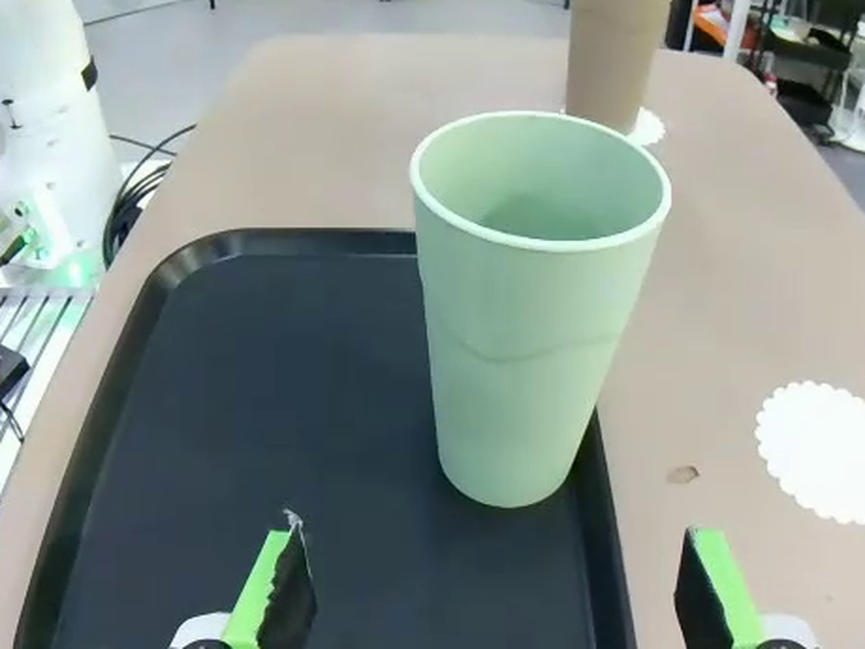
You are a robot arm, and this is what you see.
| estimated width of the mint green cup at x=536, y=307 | 0.07 metres |
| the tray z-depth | 0.32 metres |
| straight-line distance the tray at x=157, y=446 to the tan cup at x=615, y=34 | 0.44 metres |
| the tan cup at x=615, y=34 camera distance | 0.50 metres |
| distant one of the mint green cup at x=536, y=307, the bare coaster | The bare coaster |
